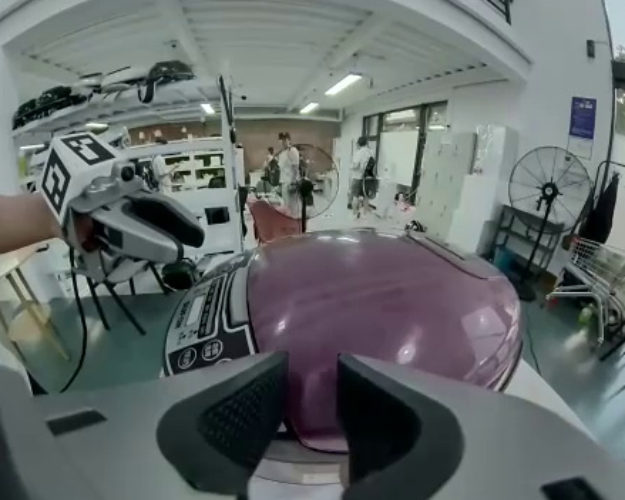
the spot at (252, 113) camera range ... 516 cm
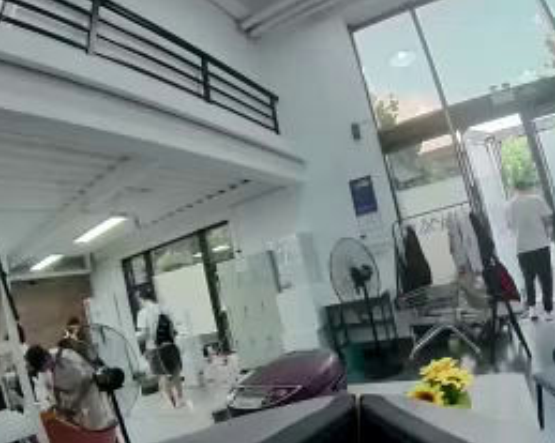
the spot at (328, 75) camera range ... 426 cm
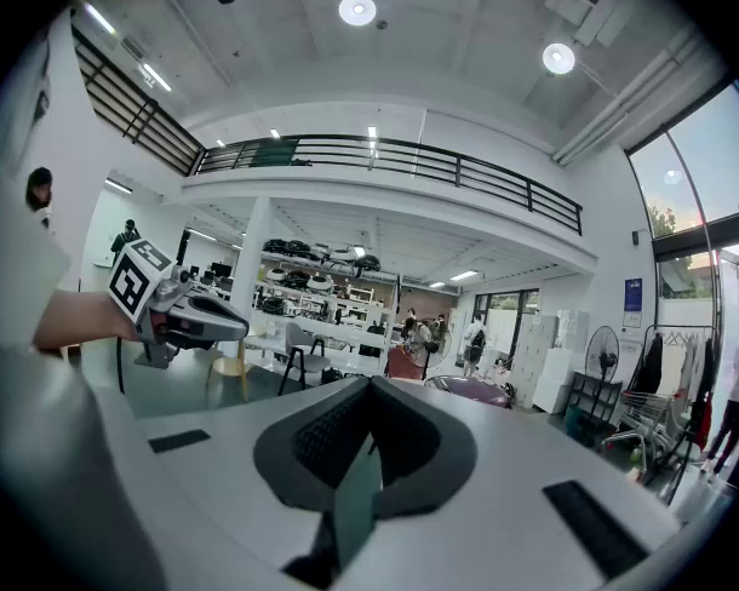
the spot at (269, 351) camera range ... 298 cm
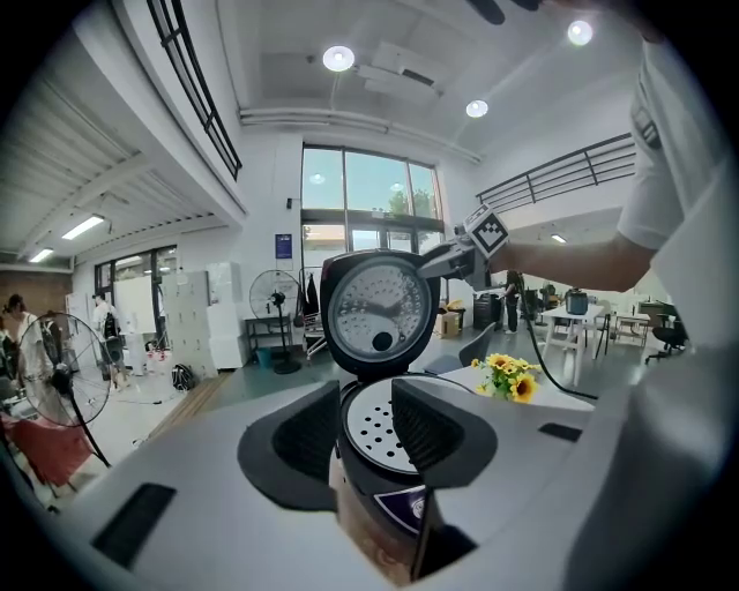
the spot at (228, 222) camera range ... 232 cm
